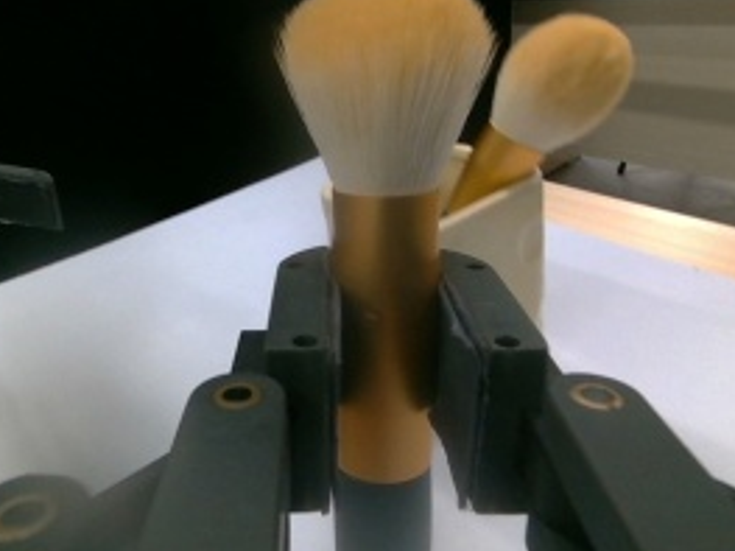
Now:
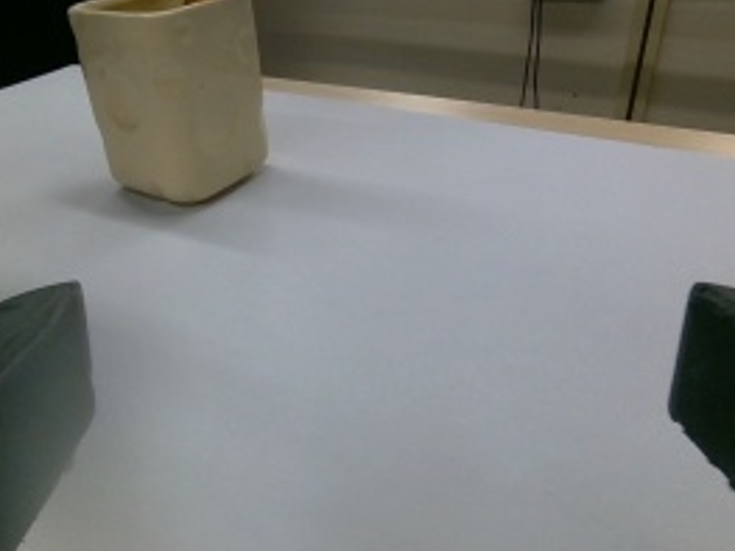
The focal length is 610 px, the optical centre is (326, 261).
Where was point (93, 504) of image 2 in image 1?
out of view
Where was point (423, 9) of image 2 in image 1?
[734, 48]
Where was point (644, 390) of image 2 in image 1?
out of view
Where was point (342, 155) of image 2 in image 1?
[640, 358]
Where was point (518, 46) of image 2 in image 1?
out of view
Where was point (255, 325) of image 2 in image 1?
out of view
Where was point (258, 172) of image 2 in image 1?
hidden
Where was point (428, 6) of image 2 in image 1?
out of view
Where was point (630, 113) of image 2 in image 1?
out of view
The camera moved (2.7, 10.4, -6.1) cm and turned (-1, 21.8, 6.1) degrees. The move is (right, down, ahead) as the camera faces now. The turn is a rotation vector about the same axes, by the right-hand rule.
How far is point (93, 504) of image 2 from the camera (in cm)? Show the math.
Match in image 1: out of view, so can't triangulate
Depth ≈ 18.6 cm
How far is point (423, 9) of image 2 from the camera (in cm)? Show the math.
Match in image 1: (734, 48)
Lens distortion: small
Without the rotation = (734, 48) rotated by (1, -21.8, -6.1) degrees = (437, 43)
Disparity in y = 43 - 9 = 34 px
Pixels from centre = 43 - 261 = -218 px
Depth = (focal length × move down - pixels from centre × move ahead) / disparity = (610 × 10.4 - (-218) × (-6.1)) / 34 = (6344 - 1329.8) / 34 = 5014.2 / 34 = 147.5 cm
